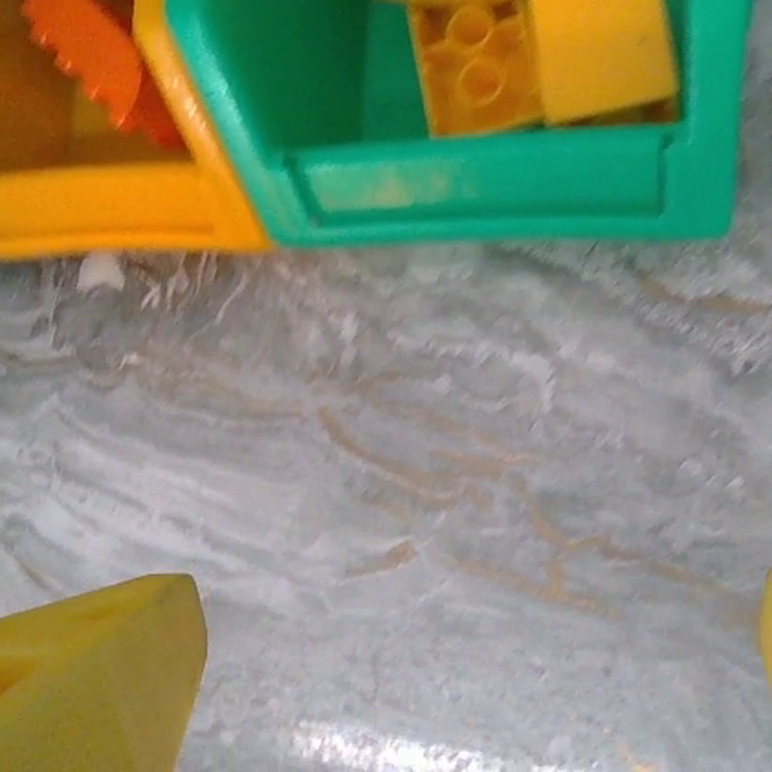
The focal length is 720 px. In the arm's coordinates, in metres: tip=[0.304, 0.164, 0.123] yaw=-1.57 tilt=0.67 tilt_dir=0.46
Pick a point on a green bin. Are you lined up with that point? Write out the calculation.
Green bin: at (490, 189)
Spot straight below the gripper: (612, 518)
Gap right in the picture ≈ -0.019 m
Gap up in the picture ≈ 0.080 m
Picture right, in the arm's axes = (cos(yaw), sin(yaw)) = (cos(-1.57), sin(-1.57)) = (0.001, -1.000)
Picture up, in the arm's axes = (-sin(yaw), cos(yaw)) = (1.000, 0.001)
Move = gap right × picture right + gap up × picture up = -0.019 × (0.001, -1.000) + 0.080 × (1.000, 0.001) = (0.080, 0.019) m
New position = tip + move = (0.304, 0.164) + (0.080, 0.019) = (0.384, 0.183) m
Distance to move = √(0.080² + 0.019²) = 0.082 m
Lined up (within 0.02 m)? 0.082 ≥ 0.02, so no
